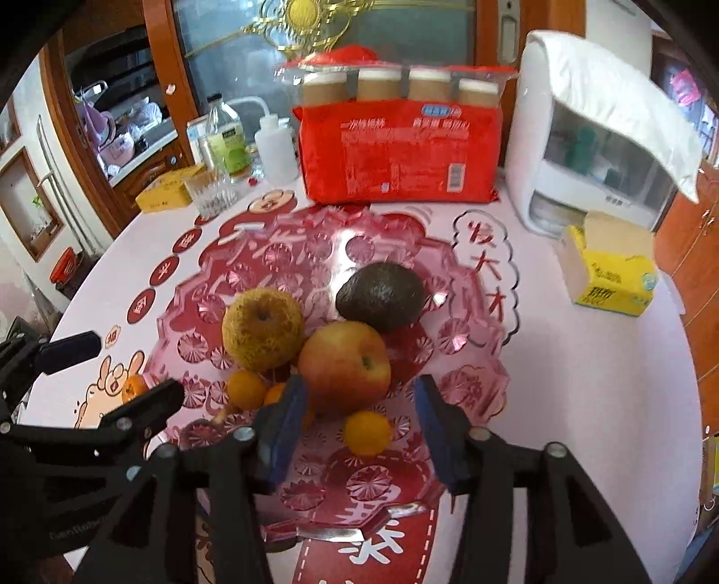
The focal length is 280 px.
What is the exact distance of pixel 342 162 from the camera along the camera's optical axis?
0.322m

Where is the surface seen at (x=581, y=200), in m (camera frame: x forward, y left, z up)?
(0.236, -0.272, 0.134)

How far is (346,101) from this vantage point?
0.267 m

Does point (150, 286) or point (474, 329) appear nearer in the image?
point (474, 329)

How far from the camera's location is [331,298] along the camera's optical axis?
273mm

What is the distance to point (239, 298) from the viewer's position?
0.204 meters

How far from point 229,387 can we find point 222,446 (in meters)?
0.139

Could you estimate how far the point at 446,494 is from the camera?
0.548 ft

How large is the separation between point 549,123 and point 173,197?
63.9cm

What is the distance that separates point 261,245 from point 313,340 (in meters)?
0.127

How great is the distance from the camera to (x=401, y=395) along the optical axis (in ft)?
0.666

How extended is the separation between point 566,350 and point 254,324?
11.64 inches

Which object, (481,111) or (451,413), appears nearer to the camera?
(451,413)

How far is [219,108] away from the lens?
0.359m

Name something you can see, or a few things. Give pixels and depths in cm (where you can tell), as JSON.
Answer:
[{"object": "pink glass fruit dish", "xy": [477, 292]}, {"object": "yellow pear", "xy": [262, 327], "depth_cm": 19.4}, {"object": "dark avocado", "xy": [381, 295], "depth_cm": 19.9}, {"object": "red apple", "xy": [344, 365], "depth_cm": 17.2}]

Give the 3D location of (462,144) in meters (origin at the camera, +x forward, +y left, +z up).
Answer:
(0.294, -0.133, 0.214)

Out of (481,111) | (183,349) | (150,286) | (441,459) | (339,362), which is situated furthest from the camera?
(150,286)

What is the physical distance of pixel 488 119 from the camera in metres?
0.263
